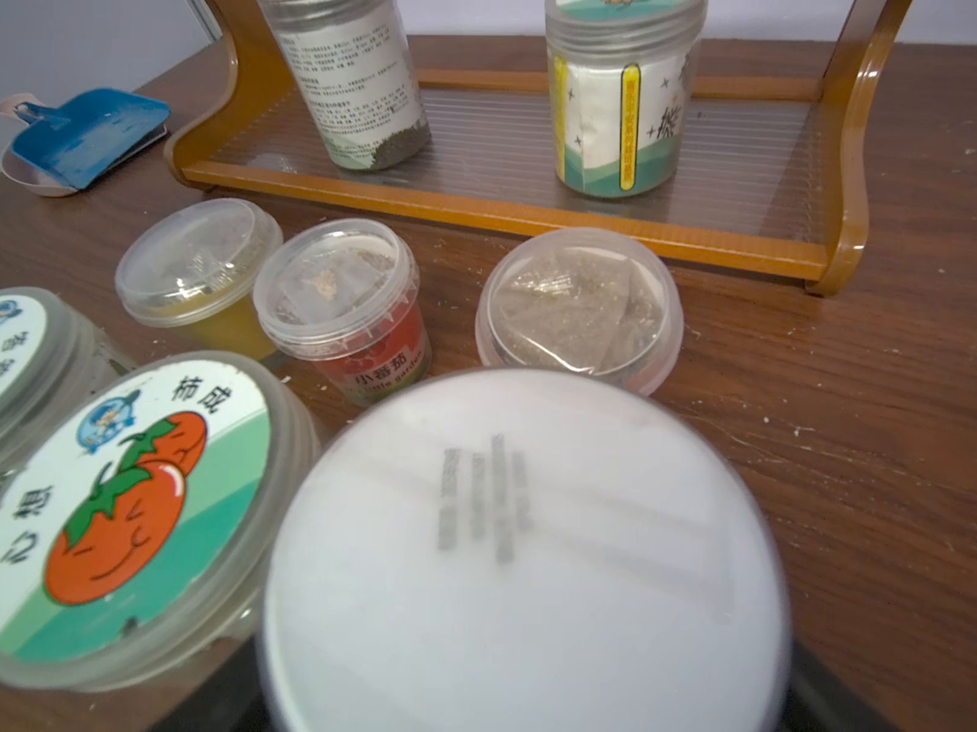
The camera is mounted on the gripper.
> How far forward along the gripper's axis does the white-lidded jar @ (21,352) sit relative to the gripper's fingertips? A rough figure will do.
0.07 m
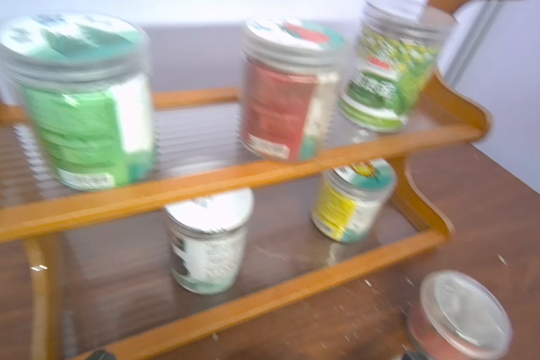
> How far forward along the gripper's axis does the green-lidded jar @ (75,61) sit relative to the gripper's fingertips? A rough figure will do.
0.11 m
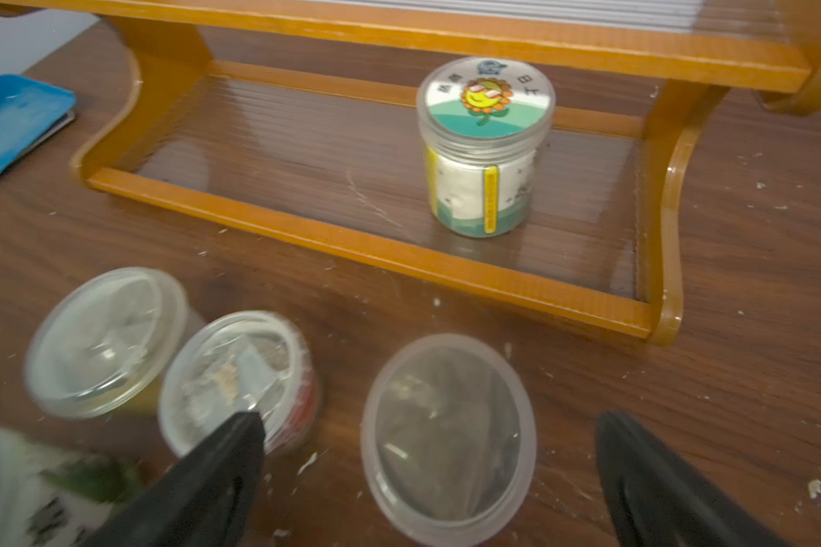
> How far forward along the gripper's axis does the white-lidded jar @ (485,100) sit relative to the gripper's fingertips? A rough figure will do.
0.18 m
